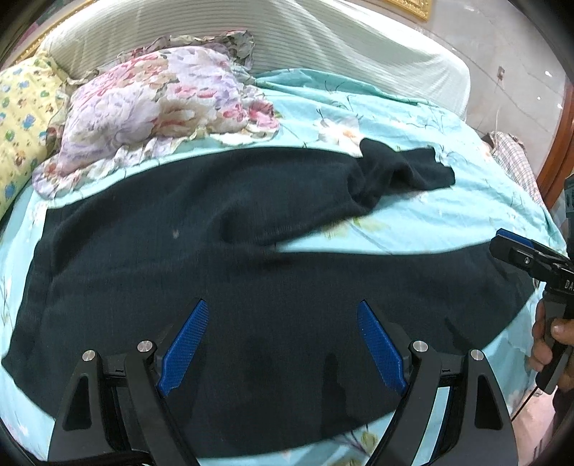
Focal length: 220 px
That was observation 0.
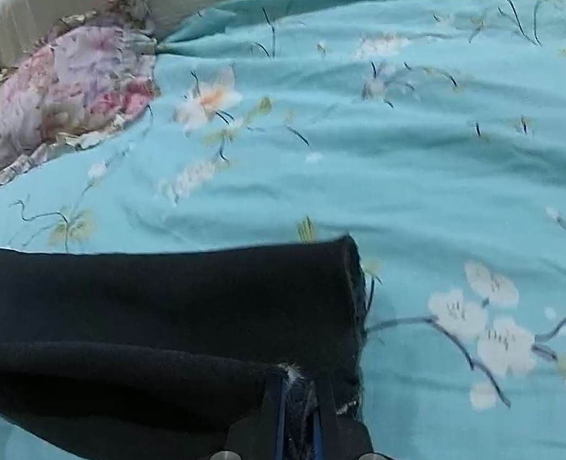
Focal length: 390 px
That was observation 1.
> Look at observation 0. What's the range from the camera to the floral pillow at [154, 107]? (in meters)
Seen from the camera, the floral pillow at [154, 107] lies at a depth of 0.258 m.
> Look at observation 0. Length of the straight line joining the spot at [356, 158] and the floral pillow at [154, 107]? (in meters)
Measured point to point, the spot at [356, 158] and the floral pillow at [154, 107] are 0.329 m apart.
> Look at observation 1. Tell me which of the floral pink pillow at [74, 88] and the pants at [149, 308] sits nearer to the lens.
Measured from the camera, the closer of the floral pink pillow at [74, 88] and the pants at [149, 308] is the pants.
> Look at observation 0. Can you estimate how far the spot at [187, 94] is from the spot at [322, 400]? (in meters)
Measured point to point, the spot at [322, 400] and the spot at [187, 94] are 0.419 m apart.
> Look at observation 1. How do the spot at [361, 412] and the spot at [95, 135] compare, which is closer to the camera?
The nearer to the camera, of the spot at [361, 412] and the spot at [95, 135], is the spot at [361, 412].
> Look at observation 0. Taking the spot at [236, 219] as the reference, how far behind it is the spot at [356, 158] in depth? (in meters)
The additional distance from the camera to the spot at [356, 158], beyond the spot at [236, 219], is 0.114 m.
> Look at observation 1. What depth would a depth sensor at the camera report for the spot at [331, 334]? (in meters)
The depth of the spot at [331, 334] is 0.134 m.
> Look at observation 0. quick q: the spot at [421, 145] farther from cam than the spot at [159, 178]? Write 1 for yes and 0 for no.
1
